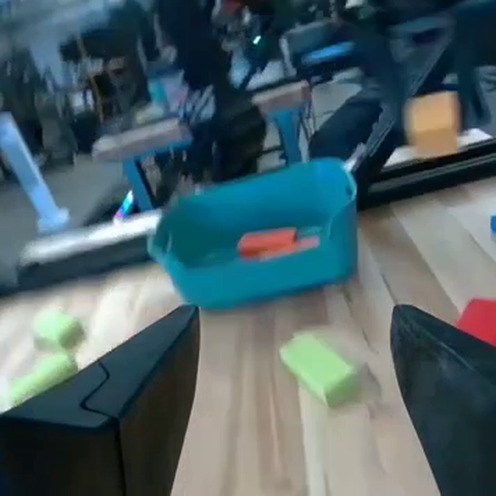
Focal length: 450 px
Is moving the gripper left a move toward the teal bin near [301, 197]? no
Considering only up and down in the image, which one takes the gripper away from the green block near [322, 371]? up
Which horizontal direction must the red block near [486, 321] itself travel to be centred in the picture? left
